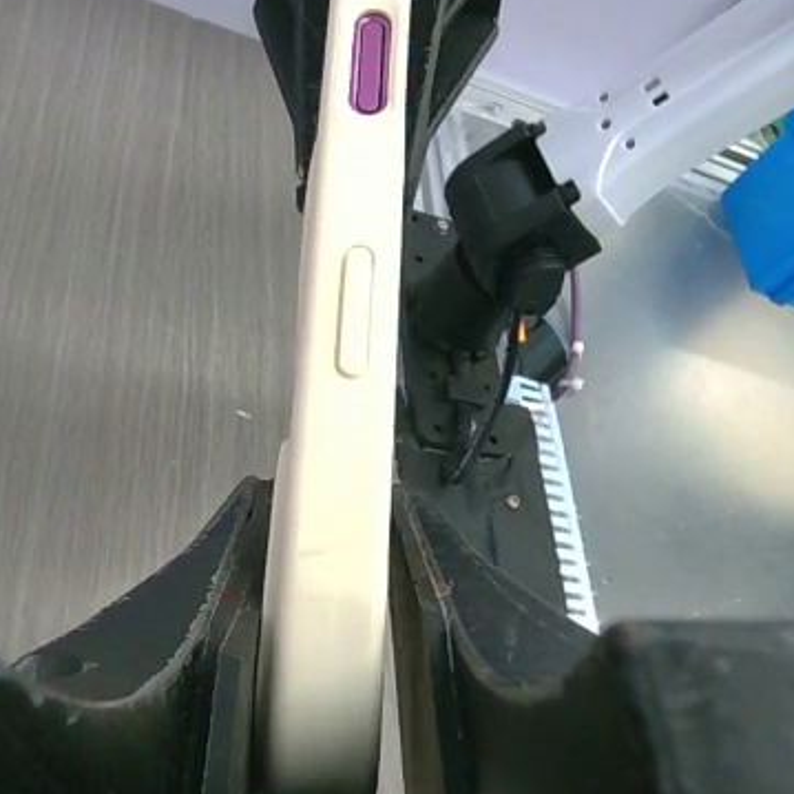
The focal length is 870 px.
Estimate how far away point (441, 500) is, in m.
0.518
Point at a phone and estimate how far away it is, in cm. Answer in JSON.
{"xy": [330, 534], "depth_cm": 9.2}
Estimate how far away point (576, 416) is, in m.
0.611
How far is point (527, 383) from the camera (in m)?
0.608
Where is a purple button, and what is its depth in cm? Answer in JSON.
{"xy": [374, 25], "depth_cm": 12.1}
